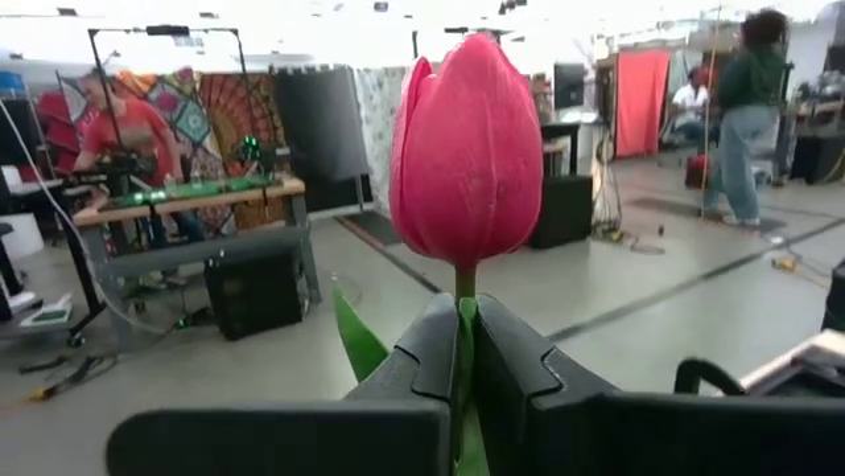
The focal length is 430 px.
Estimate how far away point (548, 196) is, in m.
3.555
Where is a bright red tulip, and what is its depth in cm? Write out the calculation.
Position in the image: (468, 143)
Endpoints: (466, 40), (466, 269)
Size in pixels = 269 − 40 = 229 px
True size ≈ 4.9 cm
Depth = focal length × true size / size in pixels = 430 × 4.9 / 229 = 9.2 cm
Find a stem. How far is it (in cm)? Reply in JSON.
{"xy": [465, 275], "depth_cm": 10.0}
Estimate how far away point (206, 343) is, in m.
2.608
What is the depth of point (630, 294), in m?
2.780
